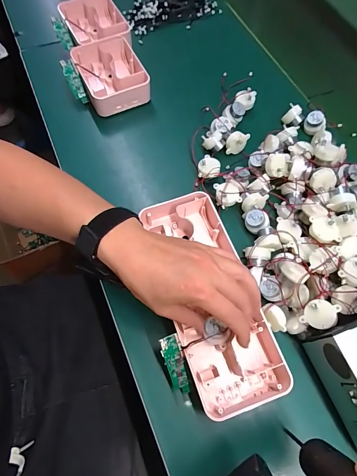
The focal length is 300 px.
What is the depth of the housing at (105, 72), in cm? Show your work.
Endpoints: (96, 41), (128, 110)
Actual span ~ 13.0 cm
Span in the image = sqrt((128 - 96)**2 + (110 - 41)**2) = 76 px
Distance from the camera = focal length * actual span / span in the image = 300 * 13.0 / 76 = 51.3 cm
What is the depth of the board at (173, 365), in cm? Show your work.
Endpoints: (166, 336), (189, 406)
Actual span ~ 8.1 cm
Span in the image = sqrt((189 - 166)**2 + (406 - 336)**2) = 74 px
Distance from the camera = focal length * actual span / span in the image = 300 * 8.1 / 74 = 32.8 cm
